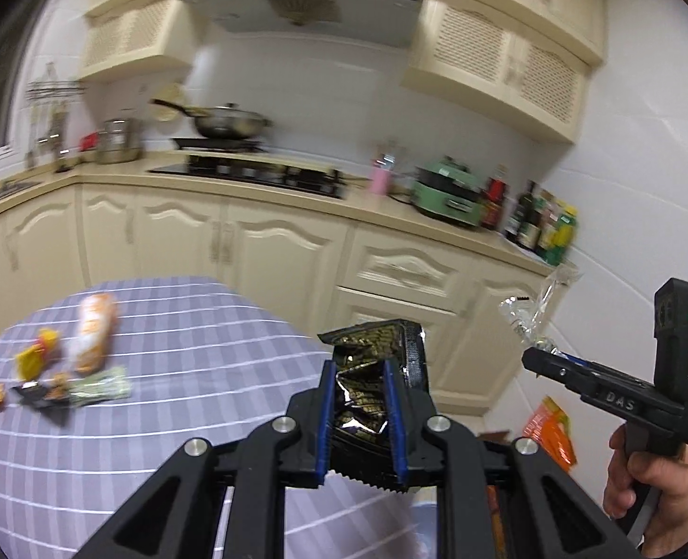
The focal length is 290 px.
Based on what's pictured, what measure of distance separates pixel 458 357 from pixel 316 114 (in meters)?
1.21

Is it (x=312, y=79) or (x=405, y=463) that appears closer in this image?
(x=405, y=463)

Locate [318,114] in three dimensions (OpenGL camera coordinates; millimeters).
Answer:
(-123, 758, -1184)

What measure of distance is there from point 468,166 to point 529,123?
1.238 ft

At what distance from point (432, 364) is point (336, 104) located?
1.19 metres

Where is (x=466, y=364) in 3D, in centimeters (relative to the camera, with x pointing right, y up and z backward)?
(47.4, -32.7, -101.9)

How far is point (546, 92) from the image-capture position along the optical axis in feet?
2.54

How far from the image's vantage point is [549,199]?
0.90m

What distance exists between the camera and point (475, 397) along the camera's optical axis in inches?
43.22

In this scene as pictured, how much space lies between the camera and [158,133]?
1222 mm

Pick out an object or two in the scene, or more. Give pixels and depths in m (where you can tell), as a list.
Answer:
- yellow packet [33,357]
- clear wrapper [535,310]
- purple checked cloth [167,433]: 0.197 m
- green packet [101,388]

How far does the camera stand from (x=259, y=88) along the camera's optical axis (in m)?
1.14

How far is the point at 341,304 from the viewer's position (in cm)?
94.0

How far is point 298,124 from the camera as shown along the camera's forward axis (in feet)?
3.97

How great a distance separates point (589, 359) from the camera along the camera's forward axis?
652mm

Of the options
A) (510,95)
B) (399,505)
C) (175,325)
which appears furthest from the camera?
(510,95)

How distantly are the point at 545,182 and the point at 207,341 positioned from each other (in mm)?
1395

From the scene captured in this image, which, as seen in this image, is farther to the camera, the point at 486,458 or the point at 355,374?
the point at 355,374
